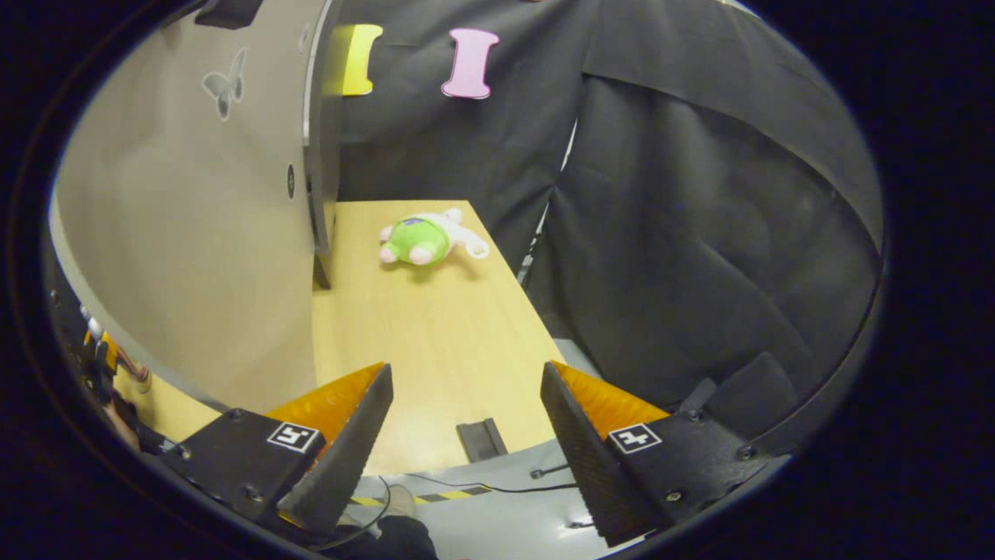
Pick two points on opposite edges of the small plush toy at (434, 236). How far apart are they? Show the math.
Physical size: about 19.5 cm
Edges: (383, 243), (473, 232)
Size in pixels = sqrt((473 - 383)^2 + (243 - 232)^2) = 91 px
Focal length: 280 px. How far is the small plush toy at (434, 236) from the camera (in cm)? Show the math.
Distance from the camera = focal length * physical size / size in pixels = 280 * 19.5 / 91 = 60.0 cm
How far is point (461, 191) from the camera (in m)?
0.953
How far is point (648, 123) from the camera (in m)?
0.598
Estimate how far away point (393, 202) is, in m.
0.803
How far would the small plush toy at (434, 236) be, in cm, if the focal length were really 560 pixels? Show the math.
Distance from the camera = focal length * physical size / size in pixels = 560 * 19.5 / 91 = 120.0 cm
